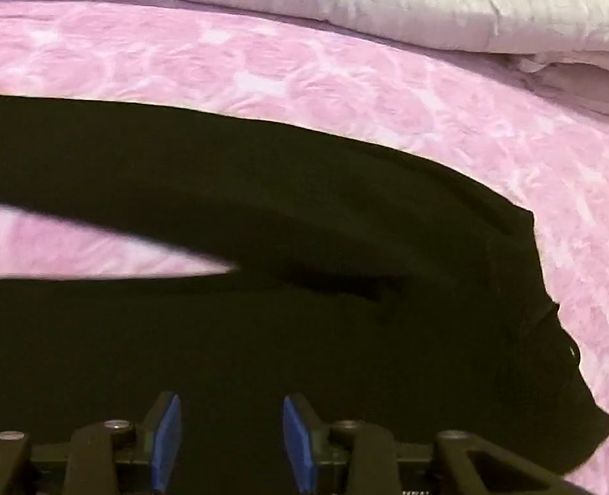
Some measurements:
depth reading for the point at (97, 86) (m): 0.54
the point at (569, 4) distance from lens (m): 0.75
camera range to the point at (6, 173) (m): 0.41
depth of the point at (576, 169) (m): 0.74
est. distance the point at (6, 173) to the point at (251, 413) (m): 0.34
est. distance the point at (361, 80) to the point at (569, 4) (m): 0.49
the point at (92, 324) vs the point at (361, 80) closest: point at (92, 324)
